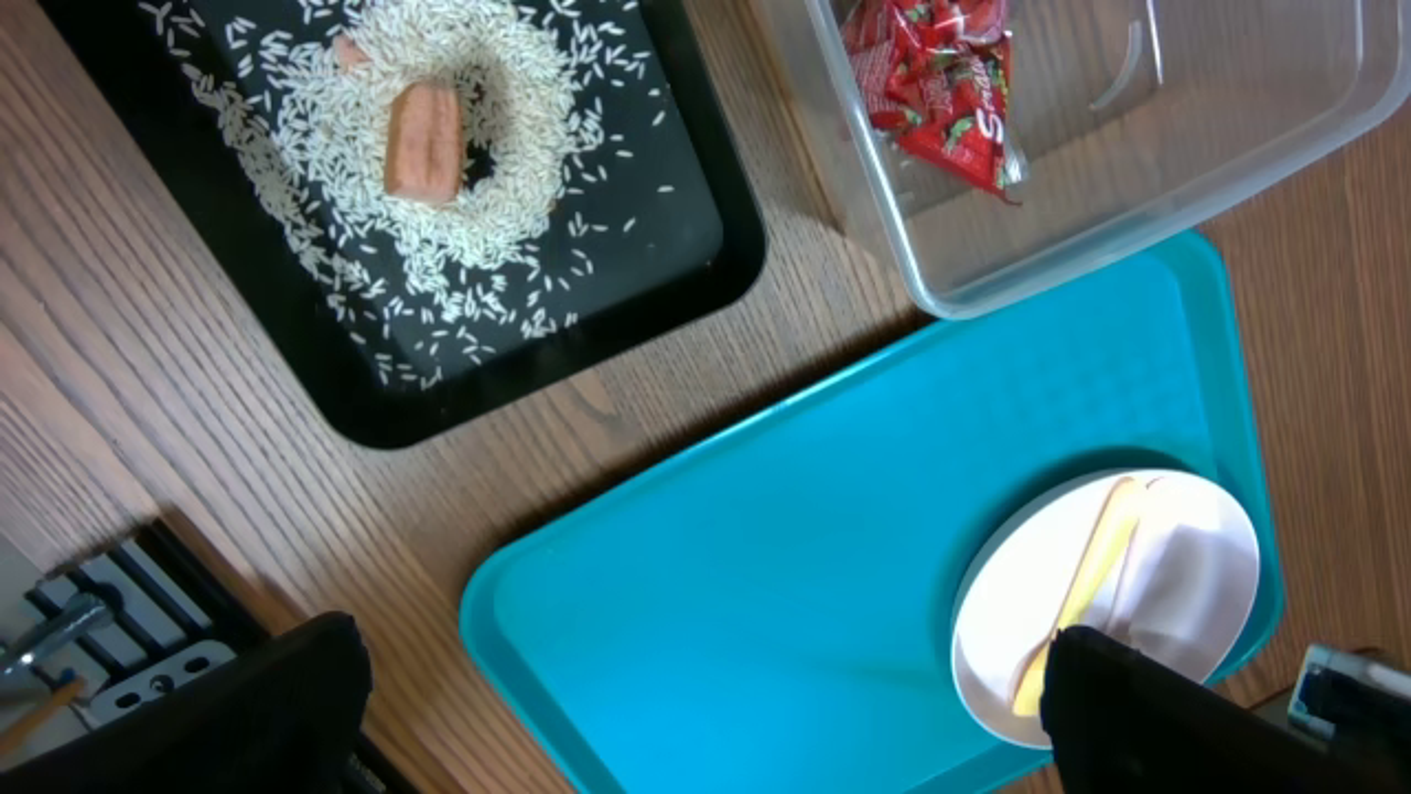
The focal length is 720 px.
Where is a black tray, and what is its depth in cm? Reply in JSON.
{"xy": [653, 290], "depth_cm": 31.5}
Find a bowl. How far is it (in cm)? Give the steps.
Position in the image: (1173, 603)
Edges: (951, 658), (1252, 534)
Apparent size = √((1252 − 951)² + (658 − 534)²) = 326 px
Real size ≈ 18.5 cm
Depth = focal length × real size ÷ apparent size = 720 × 18.5 ÷ 326 = 40.9 cm
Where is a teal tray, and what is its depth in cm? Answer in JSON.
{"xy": [708, 627], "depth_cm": 38.3}
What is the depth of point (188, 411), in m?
0.305
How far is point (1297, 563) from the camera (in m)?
0.439
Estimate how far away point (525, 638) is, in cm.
36.9
